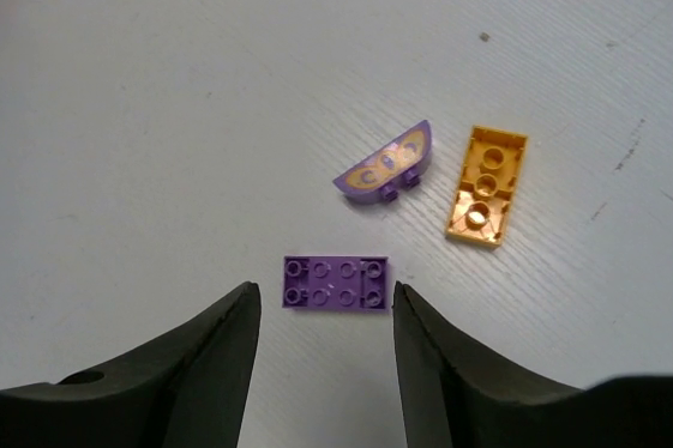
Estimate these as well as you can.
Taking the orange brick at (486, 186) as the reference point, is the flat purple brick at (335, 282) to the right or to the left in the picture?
left
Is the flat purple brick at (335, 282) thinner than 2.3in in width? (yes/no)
Yes
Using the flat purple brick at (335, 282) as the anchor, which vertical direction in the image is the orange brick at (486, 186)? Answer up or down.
up
